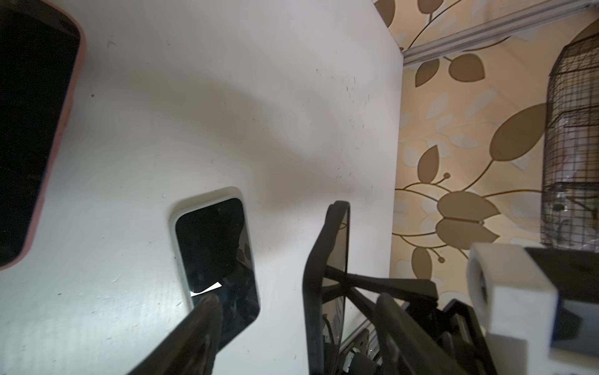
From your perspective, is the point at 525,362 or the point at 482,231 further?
the point at 482,231

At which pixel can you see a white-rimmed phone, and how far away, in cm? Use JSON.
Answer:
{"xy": [214, 259], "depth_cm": 21.1}

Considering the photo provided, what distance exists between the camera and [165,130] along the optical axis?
183 millimetres

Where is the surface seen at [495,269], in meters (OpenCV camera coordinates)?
(0.097, 0.037, 0.102)

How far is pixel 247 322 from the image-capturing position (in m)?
0.247

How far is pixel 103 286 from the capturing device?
0.157 meters

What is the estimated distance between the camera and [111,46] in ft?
0.506

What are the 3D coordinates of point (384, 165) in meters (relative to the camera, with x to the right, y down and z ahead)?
(0.235, -0.056, 0.570)

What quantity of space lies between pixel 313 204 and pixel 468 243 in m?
0.519

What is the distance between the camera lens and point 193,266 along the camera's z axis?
0.196m

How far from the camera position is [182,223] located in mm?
186

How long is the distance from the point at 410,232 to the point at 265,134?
607 millimetres

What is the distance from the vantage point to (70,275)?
0.144m

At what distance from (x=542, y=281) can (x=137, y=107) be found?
0.865ft

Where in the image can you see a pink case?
(32,130)

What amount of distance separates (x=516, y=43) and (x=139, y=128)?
2.744ft

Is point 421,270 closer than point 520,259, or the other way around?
point 520,259

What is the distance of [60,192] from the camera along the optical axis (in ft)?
0.455

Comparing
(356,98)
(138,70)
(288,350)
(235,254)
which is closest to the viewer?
(138,70)
